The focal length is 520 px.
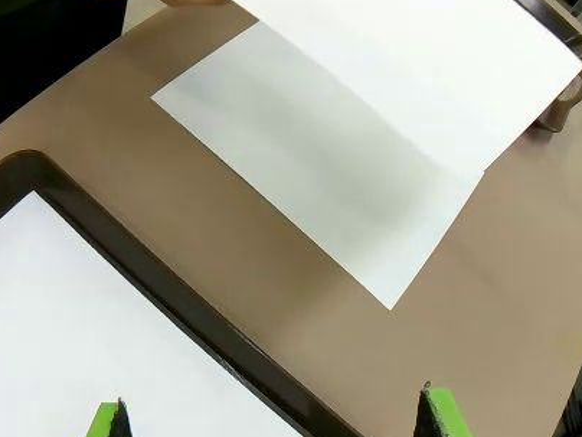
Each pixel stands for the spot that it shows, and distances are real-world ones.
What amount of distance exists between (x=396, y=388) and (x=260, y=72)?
1.095 ft

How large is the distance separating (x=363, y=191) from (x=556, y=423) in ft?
1.035

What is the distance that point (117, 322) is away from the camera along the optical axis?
377 mm

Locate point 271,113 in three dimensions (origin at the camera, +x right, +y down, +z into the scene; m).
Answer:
(-0.018, -0.103, 0.505)

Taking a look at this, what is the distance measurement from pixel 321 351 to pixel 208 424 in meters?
0.113

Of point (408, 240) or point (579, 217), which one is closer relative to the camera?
point (408, 240)

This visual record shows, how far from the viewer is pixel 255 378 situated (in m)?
0.386

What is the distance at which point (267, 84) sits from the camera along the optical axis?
0.519 m

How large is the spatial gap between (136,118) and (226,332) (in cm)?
21.5

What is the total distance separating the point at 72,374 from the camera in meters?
0.350

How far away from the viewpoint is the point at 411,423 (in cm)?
41.9

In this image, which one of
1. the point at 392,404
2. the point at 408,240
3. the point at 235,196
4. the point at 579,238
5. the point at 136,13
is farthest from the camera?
the point at 136,13

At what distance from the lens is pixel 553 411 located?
1.539 feet

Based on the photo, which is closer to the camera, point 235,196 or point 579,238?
point 235,196

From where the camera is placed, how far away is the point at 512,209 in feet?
1.821

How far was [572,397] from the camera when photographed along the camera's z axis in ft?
2.101

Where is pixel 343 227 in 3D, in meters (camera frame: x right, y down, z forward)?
(0.048, 0.008, 0.476)

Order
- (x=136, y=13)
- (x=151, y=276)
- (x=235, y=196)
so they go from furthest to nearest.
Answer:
(x=136, y=13) → (x=235, y=196) → (x=151, y=276)

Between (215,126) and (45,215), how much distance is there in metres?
0.177

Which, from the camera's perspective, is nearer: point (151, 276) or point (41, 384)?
point (41, 384)

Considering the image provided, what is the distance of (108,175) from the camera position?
1.404 ft

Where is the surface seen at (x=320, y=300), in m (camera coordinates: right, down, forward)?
(0.026, 0.070, 0.440)

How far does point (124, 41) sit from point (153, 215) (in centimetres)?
19.8
